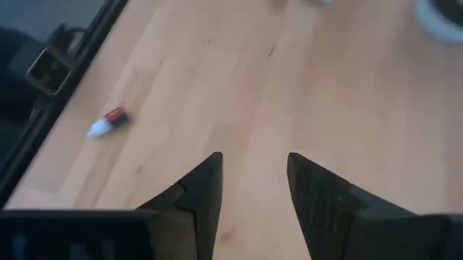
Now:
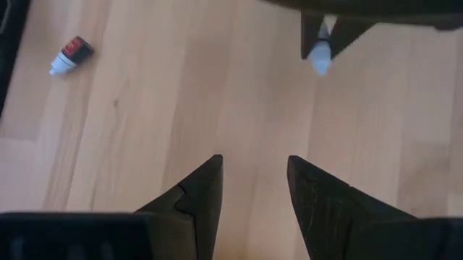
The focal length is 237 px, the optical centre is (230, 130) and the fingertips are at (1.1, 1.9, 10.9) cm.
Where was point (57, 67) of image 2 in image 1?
[96, 130]
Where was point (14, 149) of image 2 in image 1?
[34, 199]
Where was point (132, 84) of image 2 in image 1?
[158, 153]
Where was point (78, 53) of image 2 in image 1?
[117, 119]
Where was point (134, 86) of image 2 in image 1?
[160, 155]
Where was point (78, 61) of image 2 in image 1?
[115, 126]
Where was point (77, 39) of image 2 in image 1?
[119, 108]
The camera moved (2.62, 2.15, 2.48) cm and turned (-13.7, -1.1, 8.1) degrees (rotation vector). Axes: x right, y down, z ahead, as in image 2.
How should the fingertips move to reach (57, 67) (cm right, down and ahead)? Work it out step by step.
Same point in image 1: (96, 130)
Lens distortion: small
Without the rotation = (96, 130) rotated by (13.7, 1.1, -8.1) degrees = (97, 92)
Shift in x = 97 - 57 = 40 px
Pixels from centre = 97 - 230 = -133 px
Depth = (focal length * move right - pixels from centre * move ahead) / shift = (237 * 2.62 - (-133) * 2.48) / 40 = (620.94 - (-329.84)) / 40 = 950.78 / 40 = 23.8 cm
Right of the camera ≈ -17.7 cm
Down from the camera ≈ -6.4 cm
From the fingertips = (right, down, depth) - fingertips = (-17.7, -6.4, 23.8) - (1.1, 1.9, 10.9) = (-18.8, -8.3, 12.9) cm
Would closing now pinch that exact spot? no
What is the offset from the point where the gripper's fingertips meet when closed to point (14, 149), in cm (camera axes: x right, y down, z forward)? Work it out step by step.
Same point in image 1: (34, 199)
Lens distortion: small
Without the rotation = (34, 199) rotated by (13.7, 1.1, -8.1) degrees = (58, 165)
Shift in x = 58 - 14 = 44 px
Pixels from centre = 58 - 230 = -172 px
Depth = (focal length * move right - pixels from centre * move ahead) / shift = (237 * 2.62 - (-172) * 2.48) / 44 = (620.94 - (-426.56)) / 44 = 1047.5 / 44 = 23.8 cm
Right of the camera ≈ -22.0 cm
Down from the camera ≈ 2.0 cm
From the fingertips = (right, down, depth) - fingertips = (-22.0, 2.0, 23.8) - (1.1, 1.9, 10.9) = (-23.1, 0.1, 12.9) cm
Would closing now pinch that exact spot? no
